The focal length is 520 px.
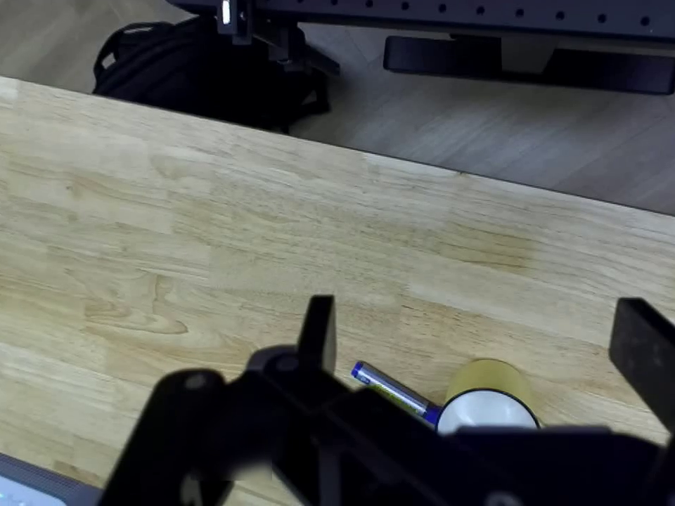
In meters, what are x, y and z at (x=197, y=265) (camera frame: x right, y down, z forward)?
(-0.161, 0.014, 0.616)

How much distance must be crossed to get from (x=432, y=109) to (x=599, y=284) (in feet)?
2.858

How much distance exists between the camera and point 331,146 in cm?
54.0

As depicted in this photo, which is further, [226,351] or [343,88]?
[343,88]

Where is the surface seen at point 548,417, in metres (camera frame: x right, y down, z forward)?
(0.222, 0.173, 0.526)

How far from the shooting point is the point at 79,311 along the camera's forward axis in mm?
680

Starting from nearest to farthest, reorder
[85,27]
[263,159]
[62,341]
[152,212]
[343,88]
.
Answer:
[263,159], [152,212], [62,341], [343,88], [85,27]

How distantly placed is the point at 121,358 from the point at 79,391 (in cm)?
8.8

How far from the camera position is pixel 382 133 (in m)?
1.314

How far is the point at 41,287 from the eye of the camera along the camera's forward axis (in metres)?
0.691

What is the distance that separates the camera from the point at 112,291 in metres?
0.659

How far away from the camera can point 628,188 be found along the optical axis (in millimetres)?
1158

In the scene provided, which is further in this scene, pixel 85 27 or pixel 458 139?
pixel 85 27

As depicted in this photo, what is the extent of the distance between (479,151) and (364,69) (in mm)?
357

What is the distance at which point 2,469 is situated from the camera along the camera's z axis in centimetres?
77.5

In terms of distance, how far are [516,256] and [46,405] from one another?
64.2 cm

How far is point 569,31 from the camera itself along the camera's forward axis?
15.18 inches
